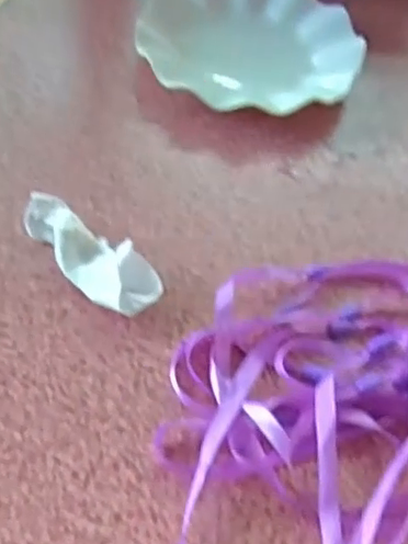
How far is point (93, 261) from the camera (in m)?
0.403
